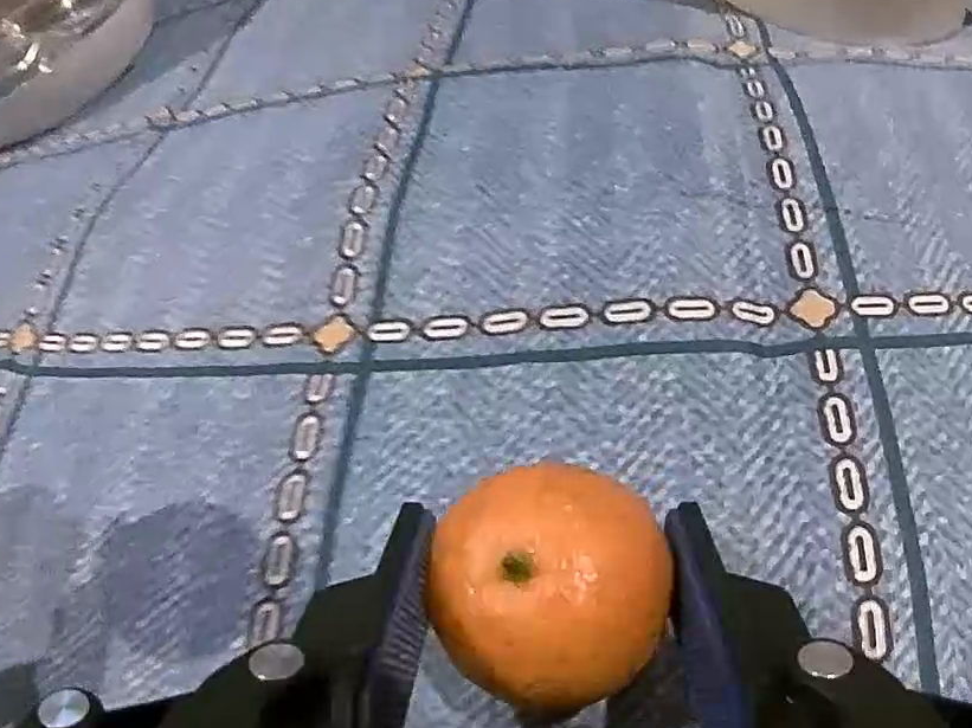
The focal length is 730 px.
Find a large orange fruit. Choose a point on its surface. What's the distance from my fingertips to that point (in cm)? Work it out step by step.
Where the fingertips would meet: at (549, 541), depth ≈ 12.9 cm
Large orange fruit: at (548, 579), depth ≈ 9.8 cm
Forward = object depth - fingertip depth = 9.8 - 12.9 = -3.1 cm
Right of the fingertips ≈ 0.0 cm
Down from the fingertips ≈ -0.3 cm
Total distance = √(forward² + right² + down²) = √((-3.1)² + 0.0² + (-0.3)²) = 3.1 cm
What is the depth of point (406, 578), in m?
0.098
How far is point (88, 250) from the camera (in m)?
0.233
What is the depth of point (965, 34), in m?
0.256
